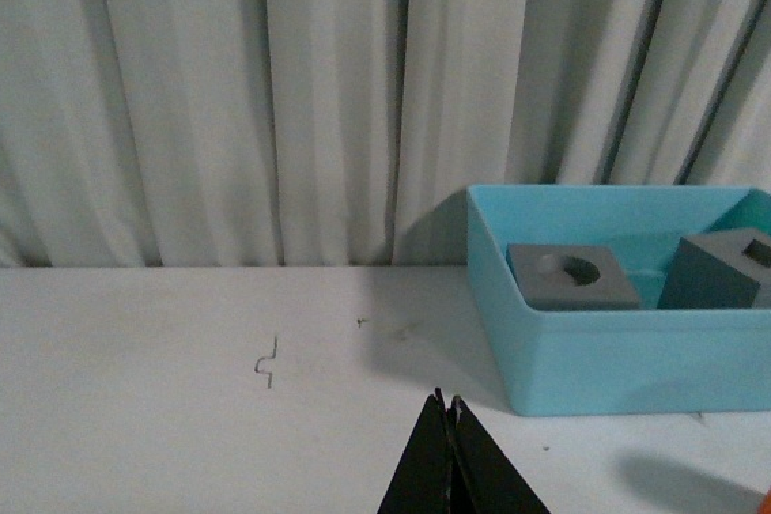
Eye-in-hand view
The blue box located at x=718, y=375: left or right of the hand?
right
Along the gripper's forward direction, how far do the fingertips have left to the blue box located at x=718, y=375, in millimeters? Just the number.
239
